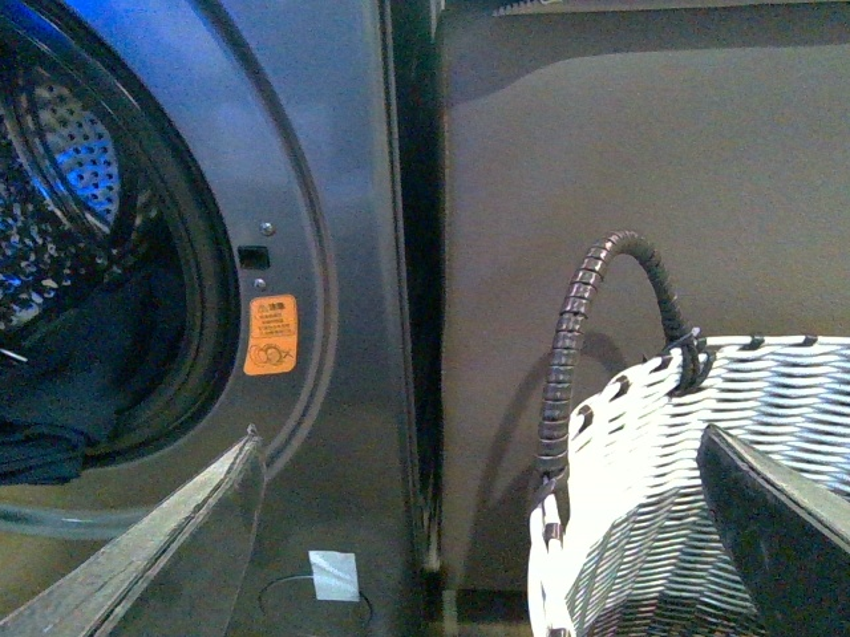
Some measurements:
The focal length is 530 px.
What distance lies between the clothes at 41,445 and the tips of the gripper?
0.437 metres.
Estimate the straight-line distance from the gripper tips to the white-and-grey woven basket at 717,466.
0.044 metres.
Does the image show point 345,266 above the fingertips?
Yes.
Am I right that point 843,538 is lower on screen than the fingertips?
Yes.
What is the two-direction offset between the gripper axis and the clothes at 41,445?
0.306 metres left, then 0.214 metres down.
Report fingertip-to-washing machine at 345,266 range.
0.229 metres.
